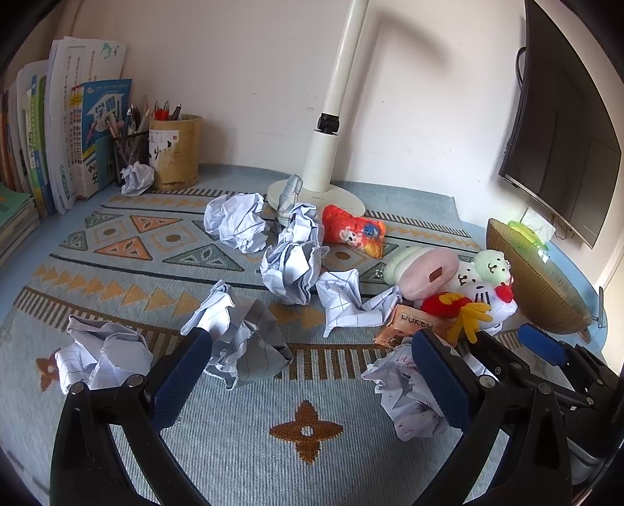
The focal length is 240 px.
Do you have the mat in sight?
yep
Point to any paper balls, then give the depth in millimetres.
(238, 224), 228mm
